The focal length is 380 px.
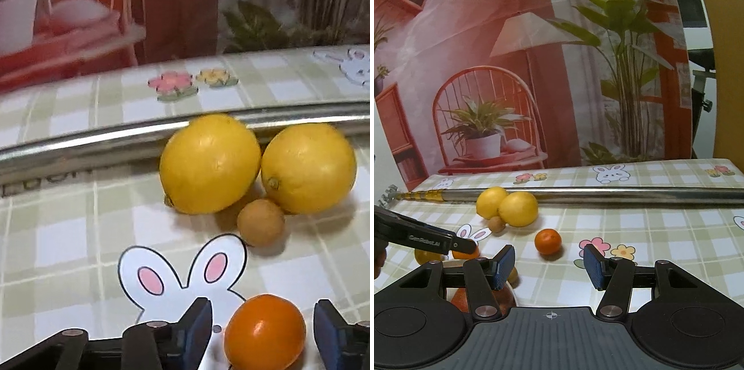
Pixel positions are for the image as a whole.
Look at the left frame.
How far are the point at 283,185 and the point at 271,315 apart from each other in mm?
75

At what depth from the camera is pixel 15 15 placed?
463 mm

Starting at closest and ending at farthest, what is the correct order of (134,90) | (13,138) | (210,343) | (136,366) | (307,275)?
1. (136,366)
2. (210,343)
3. (307,275)
4. (13,138)
5. (134,90)

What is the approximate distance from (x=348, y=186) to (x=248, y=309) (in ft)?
0.32

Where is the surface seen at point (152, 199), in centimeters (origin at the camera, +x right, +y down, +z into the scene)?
(-2.1, 0.9, 24.9)

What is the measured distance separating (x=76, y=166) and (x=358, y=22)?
0.56 m

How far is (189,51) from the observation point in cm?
58.6

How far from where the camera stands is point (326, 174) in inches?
7.90

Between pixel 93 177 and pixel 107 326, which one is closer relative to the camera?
pixel 107 326

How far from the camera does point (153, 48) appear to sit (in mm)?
568

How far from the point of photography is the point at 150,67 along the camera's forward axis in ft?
1.25

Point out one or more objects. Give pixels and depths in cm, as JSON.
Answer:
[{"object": "checked tablecloth", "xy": [12, 239], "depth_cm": 23.5}]

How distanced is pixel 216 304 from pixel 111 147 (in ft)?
0.41

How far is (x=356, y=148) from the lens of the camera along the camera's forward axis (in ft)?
0.89

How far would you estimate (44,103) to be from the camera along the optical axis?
0.35 m

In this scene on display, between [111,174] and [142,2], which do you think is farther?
[142,2]

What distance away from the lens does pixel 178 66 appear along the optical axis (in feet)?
1.24

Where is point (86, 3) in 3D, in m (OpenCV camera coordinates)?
(-0.148, -0.253, 0.486)
